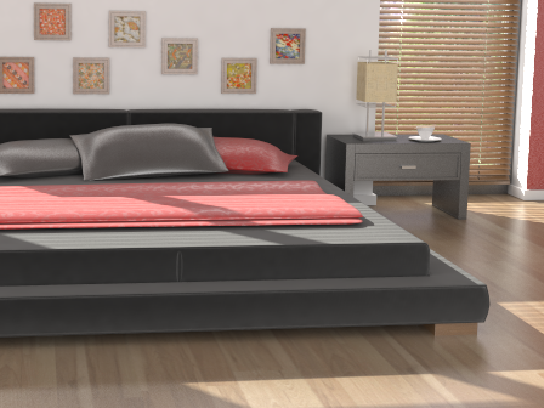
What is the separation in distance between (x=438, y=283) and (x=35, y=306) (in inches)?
56.0

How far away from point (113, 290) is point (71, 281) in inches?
6.9

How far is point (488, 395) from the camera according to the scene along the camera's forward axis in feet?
11.0

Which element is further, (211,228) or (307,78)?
(307,78)

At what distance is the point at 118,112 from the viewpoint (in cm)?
575

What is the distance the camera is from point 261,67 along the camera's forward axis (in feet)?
19.9

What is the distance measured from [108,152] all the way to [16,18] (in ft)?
3.63

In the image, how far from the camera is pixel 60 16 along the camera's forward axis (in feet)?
18.9

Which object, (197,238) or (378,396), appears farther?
(197,238)

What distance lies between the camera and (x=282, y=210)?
4262mm

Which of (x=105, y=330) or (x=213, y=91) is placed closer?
(x=105, y=330)

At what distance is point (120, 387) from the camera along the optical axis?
3.29 meters

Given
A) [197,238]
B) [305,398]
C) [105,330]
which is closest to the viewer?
[305,398]

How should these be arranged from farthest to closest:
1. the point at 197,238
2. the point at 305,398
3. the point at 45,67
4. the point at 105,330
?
the point at 45,67
the point at 197,238
the point at 105,330
the point at 305,398

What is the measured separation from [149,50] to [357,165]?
4.29 feet

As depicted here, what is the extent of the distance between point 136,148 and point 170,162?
0.18 m

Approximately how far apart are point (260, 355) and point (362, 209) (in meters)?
1.15

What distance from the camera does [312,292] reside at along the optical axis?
3766mm

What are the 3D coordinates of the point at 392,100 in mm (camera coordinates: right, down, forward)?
(661, -572, 5952)

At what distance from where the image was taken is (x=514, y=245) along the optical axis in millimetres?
5406

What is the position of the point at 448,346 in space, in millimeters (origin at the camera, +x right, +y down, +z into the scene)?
(608, 492, 3803)

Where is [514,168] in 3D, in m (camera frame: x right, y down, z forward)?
(1.50, -0.23, 6.81)

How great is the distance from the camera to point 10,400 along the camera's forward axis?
10.3 ft
